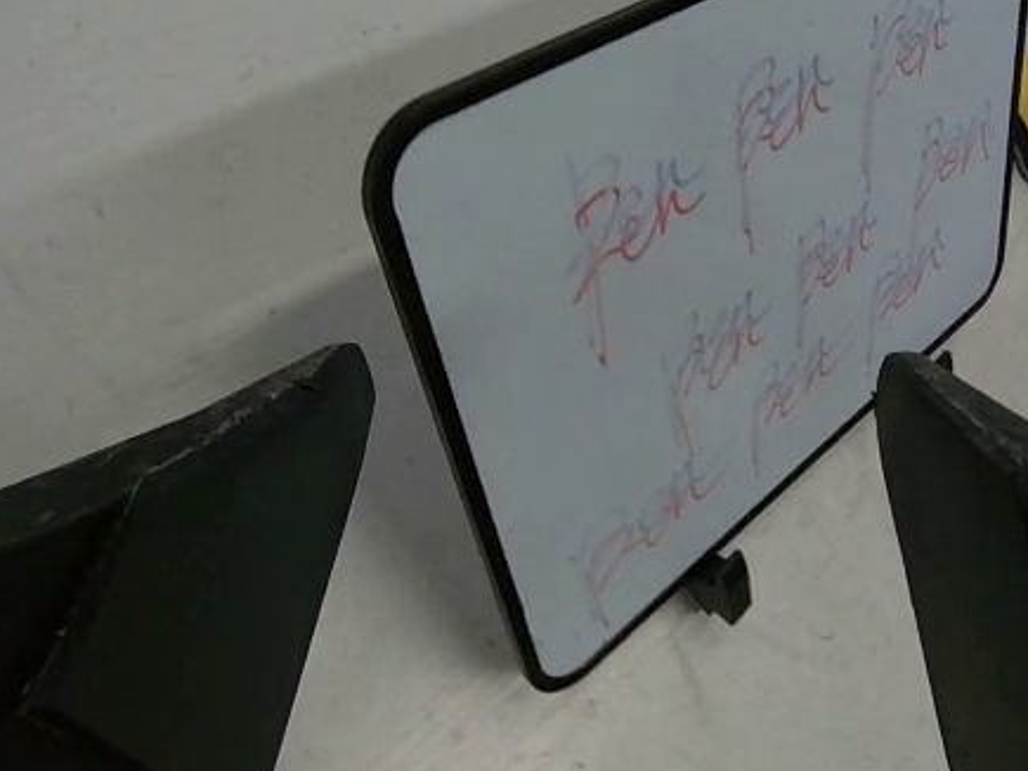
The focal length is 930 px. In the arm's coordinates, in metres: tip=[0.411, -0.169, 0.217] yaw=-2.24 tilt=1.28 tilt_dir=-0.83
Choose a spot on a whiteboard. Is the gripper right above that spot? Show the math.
Whiteboard: at (665, 232)
Going straight down, the gripper lands at: (434, 457)
Offset right in the picture ≈ 0.057 m
Offset up in the picture ≈ 0.067 m
Picture right, in the arm's axes = (cos(yaw), sin(yaw)) = (cos(-2.24), sin(-2.24)) = (-0.620, -0.784)
Picture up, in the arm's axes = (-sin(yaw), cos(yaw)) = (0.784, -0.620)
Move = offset right · picture right + offset up · picture up = 0.057 · (-0.620, -0.784) + 0.067 · (0.784, -0.620) = (0.017, -0.086) m
New position = tip + move = (0.411, -0.169) + (0.017, -0.086) = (0.428, -0.255) m
Distance to move = √(0.017² + (-0.086)²) = 0.088 m
Lined up (within 0.02 m)? 0.088 ≥ 0.02, so no
